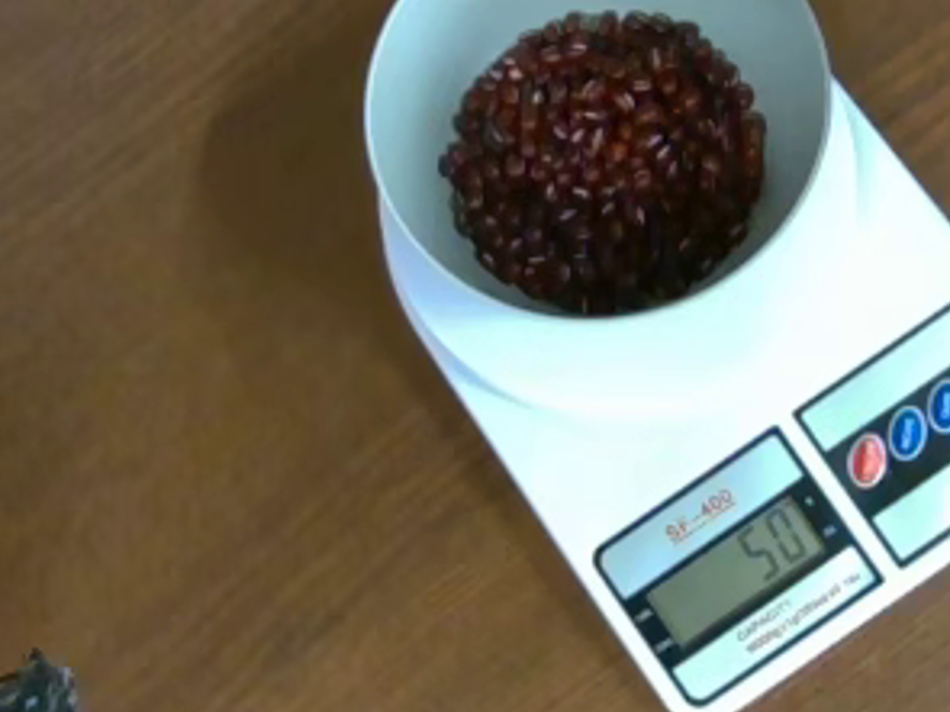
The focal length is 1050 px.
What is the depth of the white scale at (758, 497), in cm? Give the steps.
Real span ≈ 15.1 cm
Edge pixels: (521, 488), (937, 211)
Span in the image = √((937 − 521)² + (488 − 211)²) = 500 px
Depth = focal length × real span ÷ span in the image = 1050 × 15.1 ÷ 500 = 31.7 cm
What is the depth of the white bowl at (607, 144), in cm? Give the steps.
Real span ≈ 11.9 cm
Edge pixels: (378, 187), (831, 103)
Span in the image = √((831 − 378)² + (187 − 103)²) = 461 px
Depth = focal length × real span ÷ span in the image = 1050 × 11.9 ÷ 461 = 27.1 cm
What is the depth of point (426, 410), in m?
0.34
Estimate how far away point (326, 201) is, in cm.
36.2
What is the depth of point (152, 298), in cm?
36.1
